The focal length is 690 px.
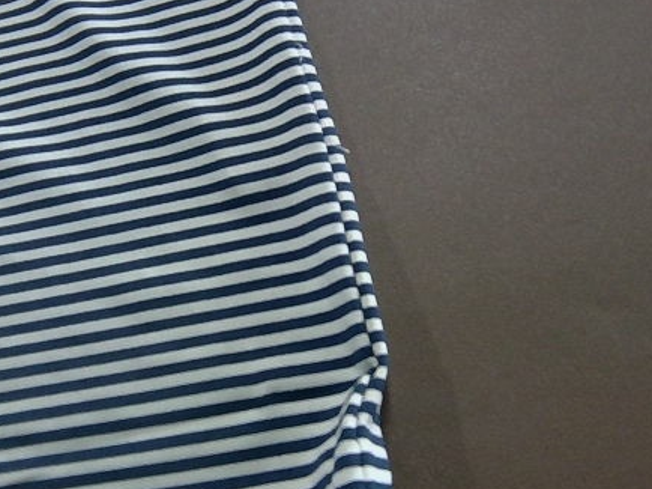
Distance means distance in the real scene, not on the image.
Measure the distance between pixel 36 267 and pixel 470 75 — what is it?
14.1 cm

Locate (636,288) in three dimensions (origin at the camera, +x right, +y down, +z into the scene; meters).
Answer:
(0.078, 0.011, 0.179)

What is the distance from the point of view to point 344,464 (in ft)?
0.543

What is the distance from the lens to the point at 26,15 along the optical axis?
0.778 feet

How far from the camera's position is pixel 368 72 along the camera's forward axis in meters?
0.211

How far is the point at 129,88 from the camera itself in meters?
0.218

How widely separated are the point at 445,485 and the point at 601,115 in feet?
0.357

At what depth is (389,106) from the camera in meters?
0.207

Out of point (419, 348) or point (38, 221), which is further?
point (38, 221)

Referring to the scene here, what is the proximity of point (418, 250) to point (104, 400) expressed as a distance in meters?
0.094

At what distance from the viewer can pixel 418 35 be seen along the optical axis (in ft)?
0.699

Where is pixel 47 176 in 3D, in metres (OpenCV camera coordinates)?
(-0.087, -0.021, 0.213)

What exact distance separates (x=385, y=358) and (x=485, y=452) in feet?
0.107

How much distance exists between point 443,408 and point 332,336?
0.033 m

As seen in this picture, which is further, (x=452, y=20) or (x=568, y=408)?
(x=452, y=20)

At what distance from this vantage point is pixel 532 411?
17.3 cm

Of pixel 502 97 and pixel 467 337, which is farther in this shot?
pixel 502 97

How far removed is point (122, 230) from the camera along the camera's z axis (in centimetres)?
20.3

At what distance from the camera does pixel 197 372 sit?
0.185 metres

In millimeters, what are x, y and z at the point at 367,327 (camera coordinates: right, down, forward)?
(11, 21, 180)

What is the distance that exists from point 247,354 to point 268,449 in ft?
0.082
